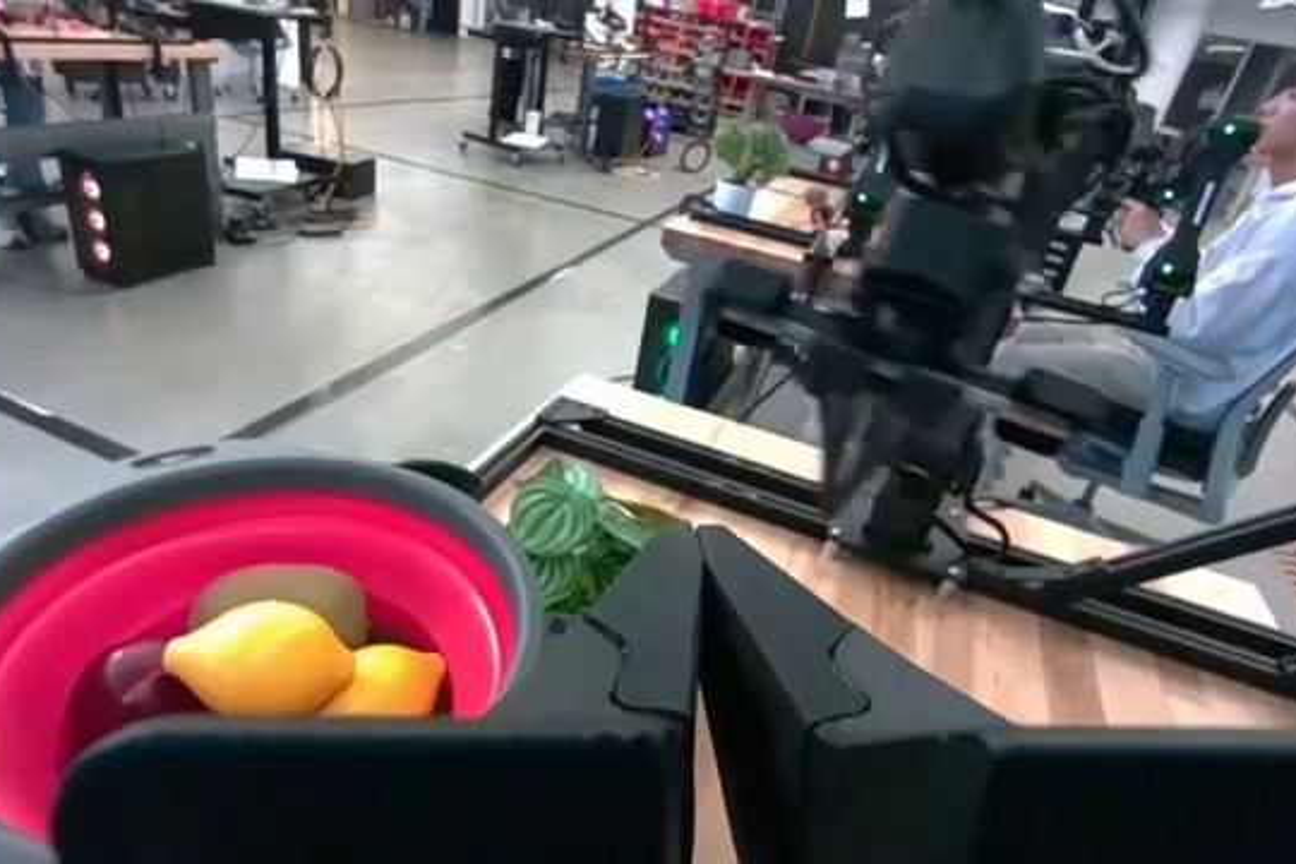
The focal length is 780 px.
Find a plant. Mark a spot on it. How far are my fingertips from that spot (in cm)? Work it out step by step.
Where the fingertips would meet: at (698, 574), depth ≈ 11.0 cm
Plant: at (747, 142), depth ≈ 185.5 cm
Forward = object depth - fingertip depth = 185.5 - 11.0 = 174.5 cm
Right of the fingertips ≈ 28.0 cm
Down from the fingertips ≈ -72.7 cm
Total distance = √(forward² + right² + down²) = √(174.5² + 28.0² + (-72.7)²) = 191.1 cm
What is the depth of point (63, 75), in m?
3.193
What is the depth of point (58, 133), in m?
2.885
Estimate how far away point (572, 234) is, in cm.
461.7
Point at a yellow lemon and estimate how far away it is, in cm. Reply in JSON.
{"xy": [267, 663], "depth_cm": 26.8}
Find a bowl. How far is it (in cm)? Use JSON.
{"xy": [85, 586], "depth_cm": 29.8}
